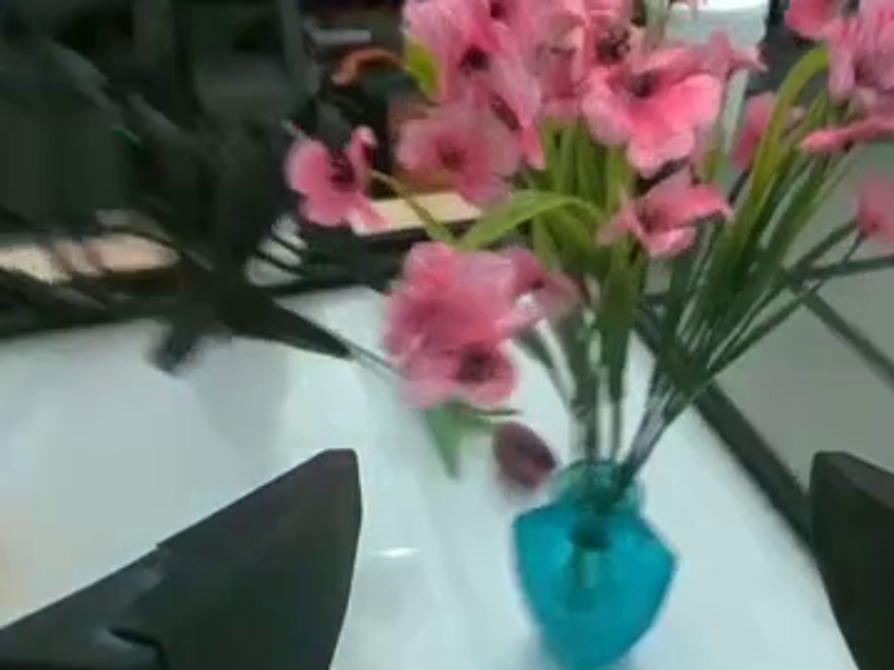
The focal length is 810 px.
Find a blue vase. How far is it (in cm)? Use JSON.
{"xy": [591, 569], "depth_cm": 40.7}
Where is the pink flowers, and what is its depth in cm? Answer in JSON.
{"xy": [648, 100], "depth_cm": 22.2}
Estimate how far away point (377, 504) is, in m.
0.561
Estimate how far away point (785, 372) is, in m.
2.076
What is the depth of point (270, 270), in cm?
78.6
